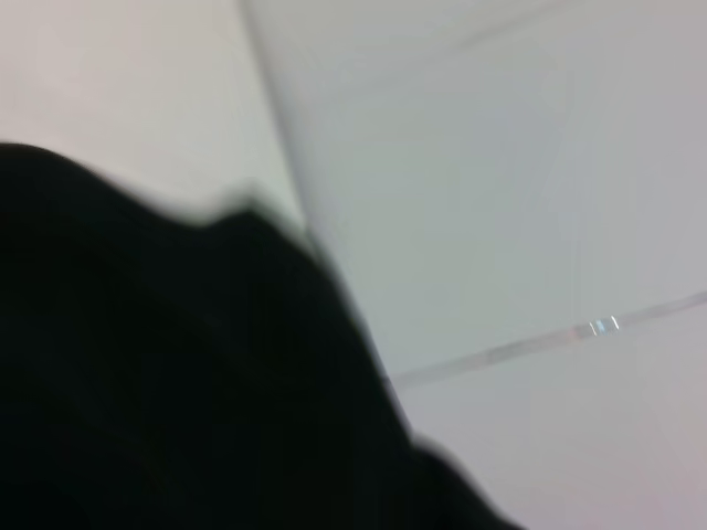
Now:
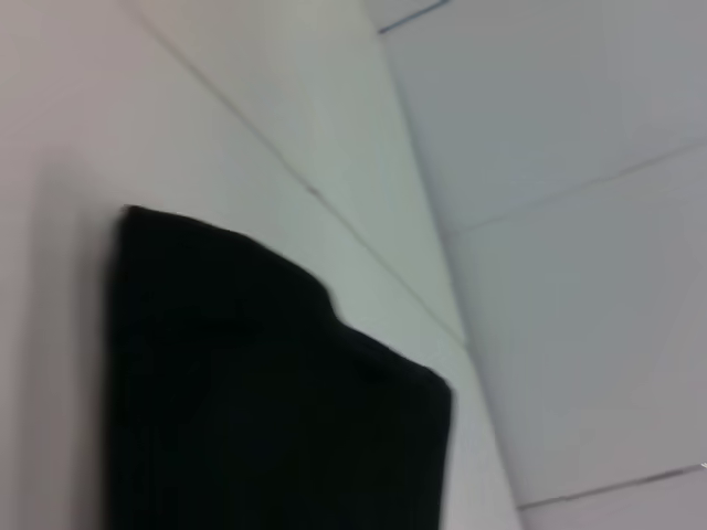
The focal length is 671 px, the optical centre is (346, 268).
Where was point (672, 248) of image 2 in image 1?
[492, 128]
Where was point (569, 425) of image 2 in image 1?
[393, 325]
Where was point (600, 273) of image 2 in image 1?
[420, 160]
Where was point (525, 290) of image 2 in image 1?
[345, 184]
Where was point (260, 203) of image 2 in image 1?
out of view
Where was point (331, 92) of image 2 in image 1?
out of view
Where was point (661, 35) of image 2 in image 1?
out of view
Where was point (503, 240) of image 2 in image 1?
[319, 128]
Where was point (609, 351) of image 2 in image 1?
[430, 245]
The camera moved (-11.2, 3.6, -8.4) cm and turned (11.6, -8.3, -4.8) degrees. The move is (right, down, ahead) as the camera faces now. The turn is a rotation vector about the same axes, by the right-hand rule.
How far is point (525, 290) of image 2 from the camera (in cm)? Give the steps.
In image 1: (345, 184)
Lens distortion: small
Corrected for the turn = (345, 184) rotated by (-11.6, 8.3, 4.8) degrees = (444, 325)
Shift in x = 444 − 525 = -81 px
Pixels from centre = 444 − 346 = 98 px
Depth = (focal length × move right − pixels from centre × move ahead) / shift = (671 × (-11.2) − 98 × (-8.4)) / (-81) = (-7515.2 − (-823.2)) / (-81) = -6692 / (-81) = 82.6 cm
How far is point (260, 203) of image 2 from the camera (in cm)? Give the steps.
In image 1: out of view, so can't triangulate
Depth by eye ≈ 36.4 cm
